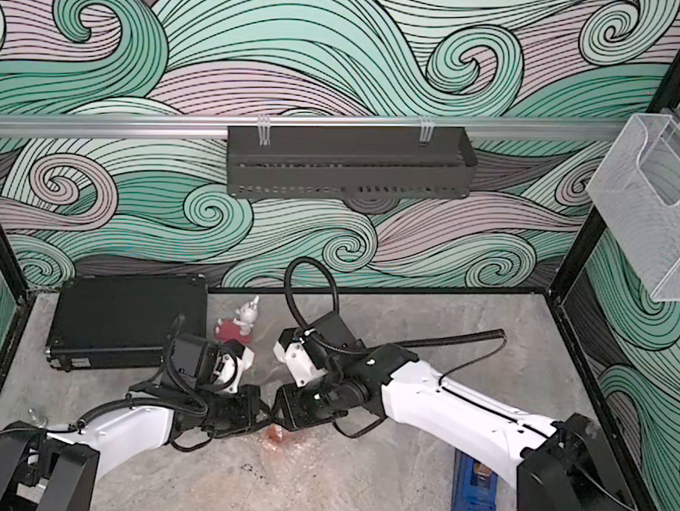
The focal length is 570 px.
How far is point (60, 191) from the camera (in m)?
1.092
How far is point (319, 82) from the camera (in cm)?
93.0
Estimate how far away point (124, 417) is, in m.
0.612
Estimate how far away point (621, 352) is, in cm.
107.1
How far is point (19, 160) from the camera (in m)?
1.038
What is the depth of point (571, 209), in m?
1.122
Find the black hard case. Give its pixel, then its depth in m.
(93, 325), 1.163 m
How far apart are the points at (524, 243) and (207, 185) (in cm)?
67.6
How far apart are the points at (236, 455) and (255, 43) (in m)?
0.673
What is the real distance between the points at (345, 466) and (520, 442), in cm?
47.8
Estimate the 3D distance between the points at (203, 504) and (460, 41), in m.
0.838
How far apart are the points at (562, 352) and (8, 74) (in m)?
1.131
